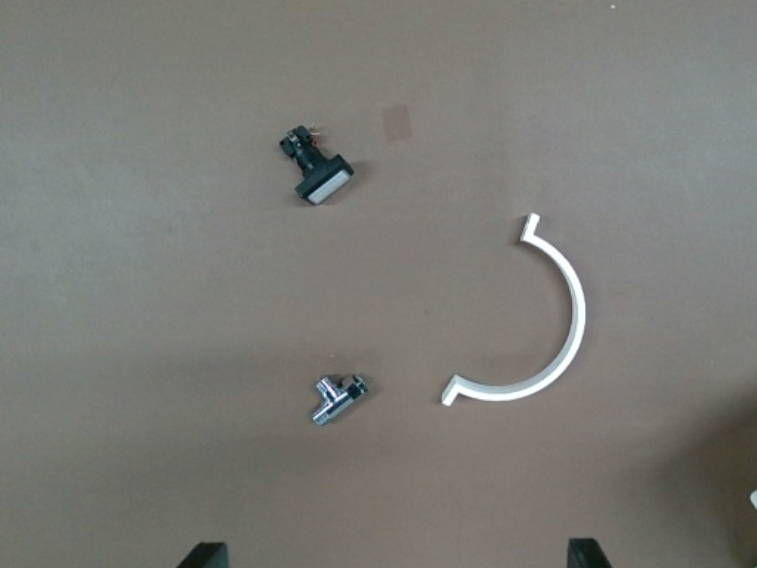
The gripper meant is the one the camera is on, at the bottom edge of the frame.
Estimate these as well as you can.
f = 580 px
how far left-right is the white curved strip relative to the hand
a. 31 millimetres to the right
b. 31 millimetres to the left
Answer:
a. 31 millimetres to the right
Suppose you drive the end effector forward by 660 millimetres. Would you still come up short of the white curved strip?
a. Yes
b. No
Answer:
b. No
